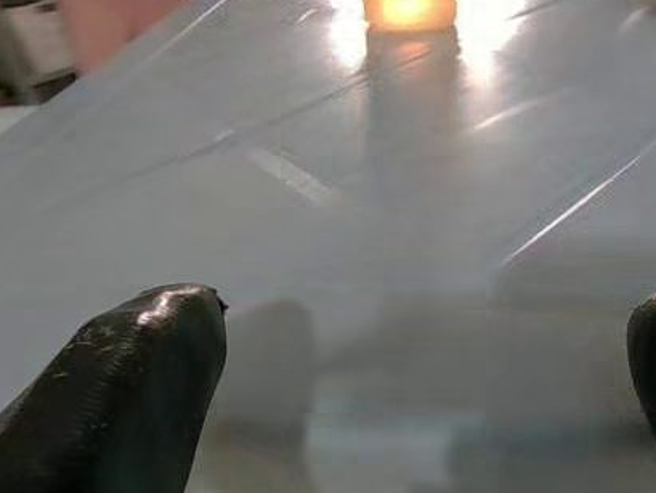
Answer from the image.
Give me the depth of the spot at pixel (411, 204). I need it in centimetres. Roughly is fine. ~18 centimetres
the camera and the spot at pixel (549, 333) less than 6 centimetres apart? no
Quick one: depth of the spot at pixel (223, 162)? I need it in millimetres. ~223 millimetres
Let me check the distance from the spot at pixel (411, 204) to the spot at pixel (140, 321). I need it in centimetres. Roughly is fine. ~11 centimetres
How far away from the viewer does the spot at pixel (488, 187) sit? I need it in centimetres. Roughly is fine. ~18 centimetres
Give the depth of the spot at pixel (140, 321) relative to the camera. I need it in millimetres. ~84 millimetres
